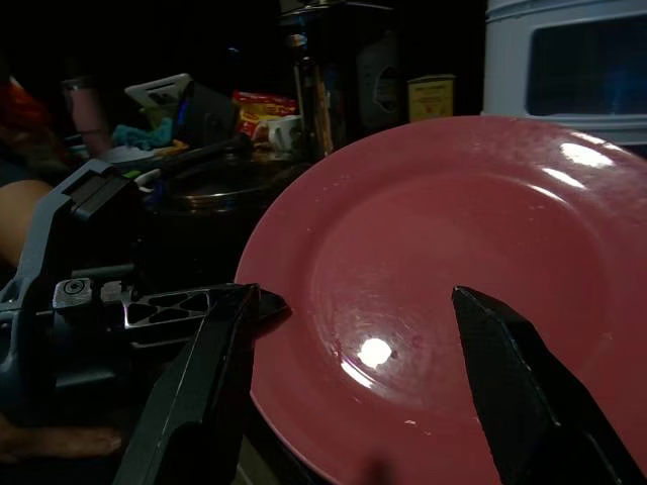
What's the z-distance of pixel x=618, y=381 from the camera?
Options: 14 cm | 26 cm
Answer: 14 cm
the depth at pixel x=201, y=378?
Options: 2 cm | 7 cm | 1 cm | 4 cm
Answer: 7 cm
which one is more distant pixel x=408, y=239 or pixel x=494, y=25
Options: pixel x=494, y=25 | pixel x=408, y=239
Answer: pixel x=494, y=25
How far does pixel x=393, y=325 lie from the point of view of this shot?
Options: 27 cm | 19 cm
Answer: 19 cm
